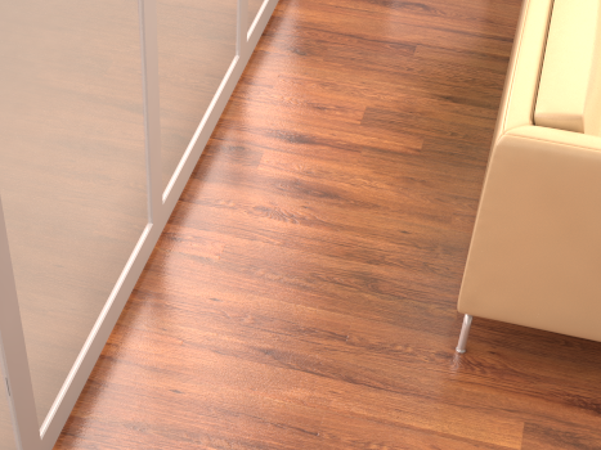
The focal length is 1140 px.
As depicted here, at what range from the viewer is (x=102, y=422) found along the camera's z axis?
3.14 metres

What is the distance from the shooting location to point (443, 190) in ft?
13.2

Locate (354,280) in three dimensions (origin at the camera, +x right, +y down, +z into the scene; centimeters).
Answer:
(17, 18, 365)

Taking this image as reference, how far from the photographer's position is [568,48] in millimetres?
3194

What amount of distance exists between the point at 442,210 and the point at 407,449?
107cm

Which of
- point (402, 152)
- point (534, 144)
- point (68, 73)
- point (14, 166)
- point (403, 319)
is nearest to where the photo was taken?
point (14, 166)

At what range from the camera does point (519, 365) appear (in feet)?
11.2

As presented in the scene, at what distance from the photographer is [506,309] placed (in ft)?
10.8

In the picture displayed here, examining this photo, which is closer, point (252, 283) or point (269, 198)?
point (252, 283)

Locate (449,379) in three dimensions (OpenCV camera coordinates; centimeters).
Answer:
(44, 46, 335)

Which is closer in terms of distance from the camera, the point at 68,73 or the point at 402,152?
the point at 68,73

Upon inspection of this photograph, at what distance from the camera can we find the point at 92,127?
2.91 meters

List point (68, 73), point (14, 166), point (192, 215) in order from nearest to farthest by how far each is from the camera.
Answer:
point (14, 166) → point (68, 73) → point (192, 215)

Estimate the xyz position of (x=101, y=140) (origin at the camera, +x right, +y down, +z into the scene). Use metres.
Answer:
(-0.52, -0.22, 3.00)

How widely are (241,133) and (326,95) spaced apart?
1.35ft

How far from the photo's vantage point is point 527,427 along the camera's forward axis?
3.23m

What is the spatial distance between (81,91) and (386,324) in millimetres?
1246

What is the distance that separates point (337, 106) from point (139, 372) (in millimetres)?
1528

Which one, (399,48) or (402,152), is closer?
(402,152)

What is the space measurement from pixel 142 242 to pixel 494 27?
80.9 inches

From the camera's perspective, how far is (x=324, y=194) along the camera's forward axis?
3980mm

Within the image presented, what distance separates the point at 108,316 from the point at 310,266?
2.35 ft

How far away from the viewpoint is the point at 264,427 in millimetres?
3168
